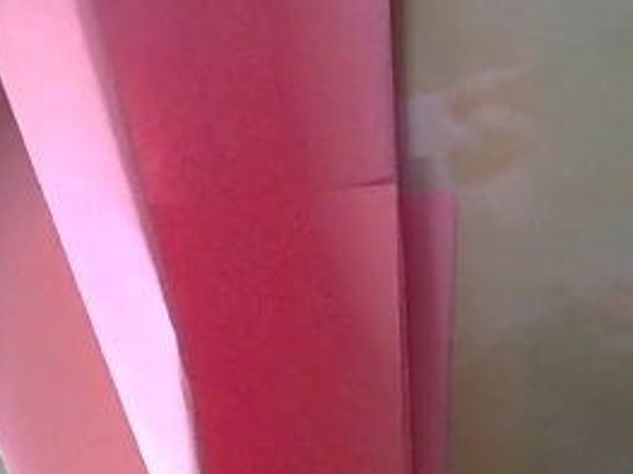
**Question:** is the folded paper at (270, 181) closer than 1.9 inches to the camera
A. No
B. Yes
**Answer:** A.

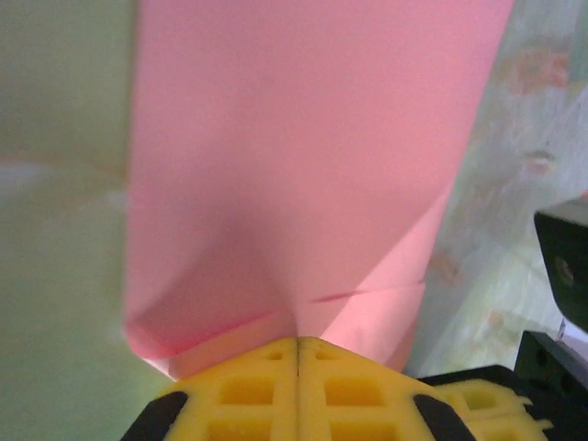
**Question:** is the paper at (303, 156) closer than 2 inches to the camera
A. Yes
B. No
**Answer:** B.

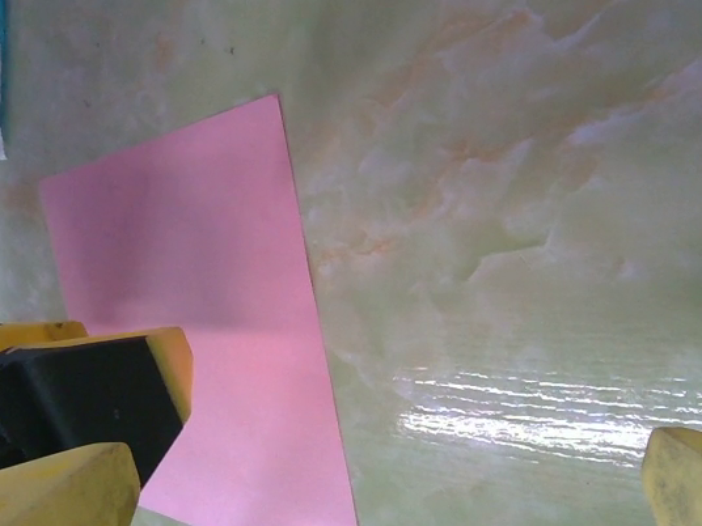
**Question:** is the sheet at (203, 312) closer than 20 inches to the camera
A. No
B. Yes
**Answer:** B.

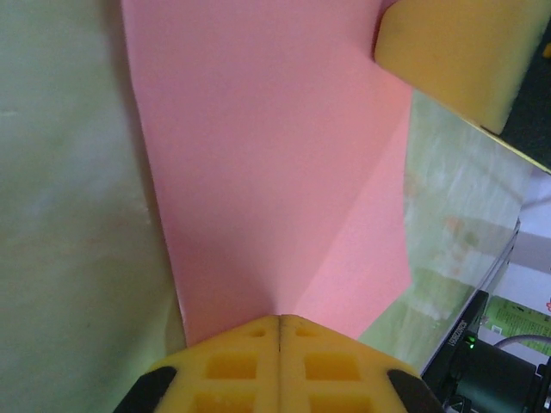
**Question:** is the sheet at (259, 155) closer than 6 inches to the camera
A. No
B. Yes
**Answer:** B.

